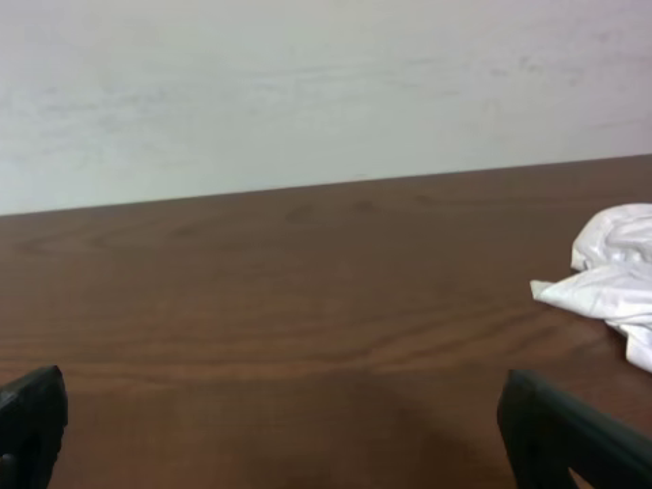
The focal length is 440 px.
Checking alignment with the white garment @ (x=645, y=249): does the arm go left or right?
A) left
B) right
B
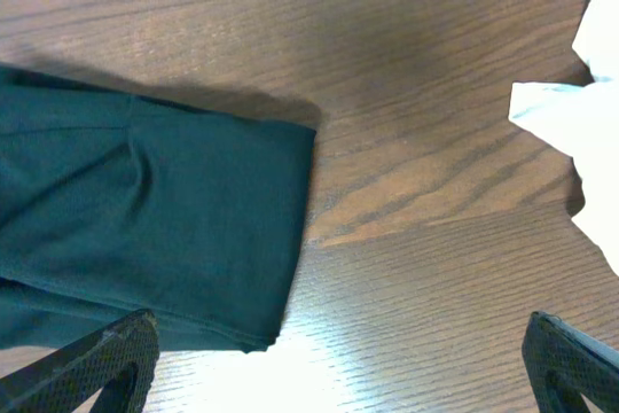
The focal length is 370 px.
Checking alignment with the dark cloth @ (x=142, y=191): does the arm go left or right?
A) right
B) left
B
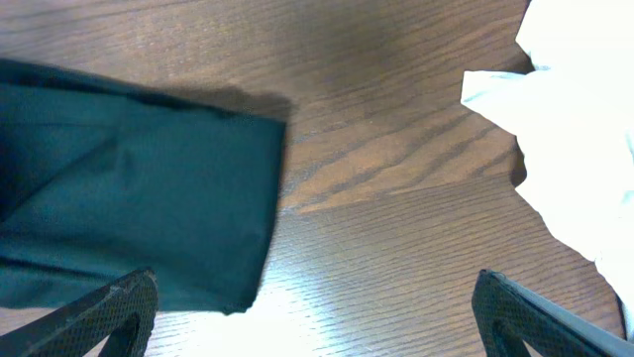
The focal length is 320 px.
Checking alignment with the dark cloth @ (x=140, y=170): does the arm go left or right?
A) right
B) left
B
